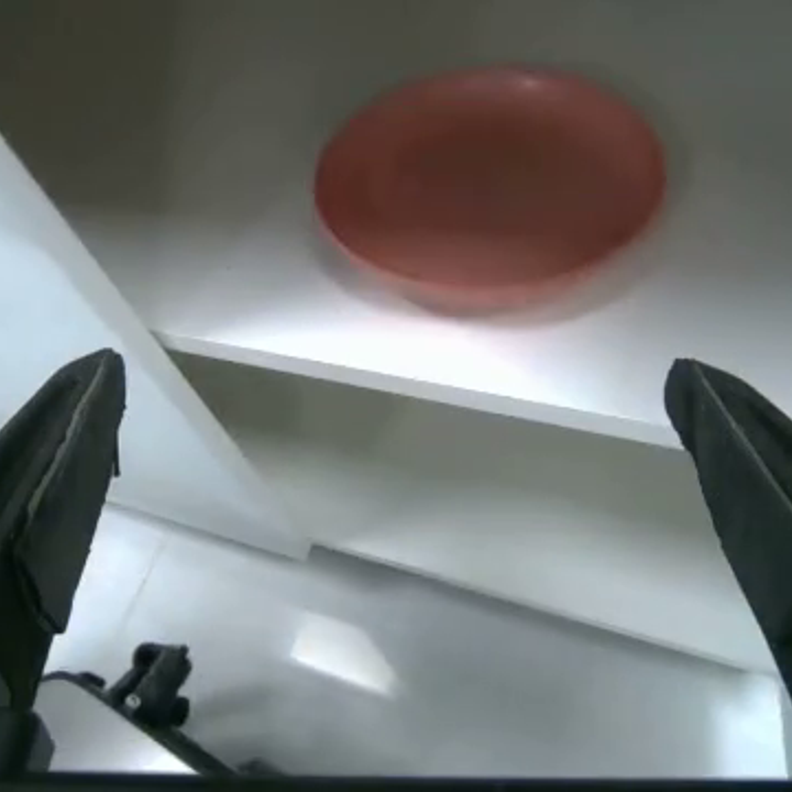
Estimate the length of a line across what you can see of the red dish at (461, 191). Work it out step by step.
Real size: about 17.4 cm
Edges: (318, 207), (664, 169)
Apparent size = sqrt((664 - 318)^2 + (207 - 169)^2) = 348 px
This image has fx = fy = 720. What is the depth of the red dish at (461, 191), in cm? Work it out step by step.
Distance from the camera = focal length * real size / apparent size = 720 * 17.4 / 348 = 36.0 cm
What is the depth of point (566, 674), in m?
0.628
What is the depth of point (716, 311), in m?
0.330
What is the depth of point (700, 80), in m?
0.417
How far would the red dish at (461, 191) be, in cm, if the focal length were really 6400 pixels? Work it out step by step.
Distance from the camera = focal length * real size / apparent size = 6400 * 17.4 / 348 = 320.0 cm
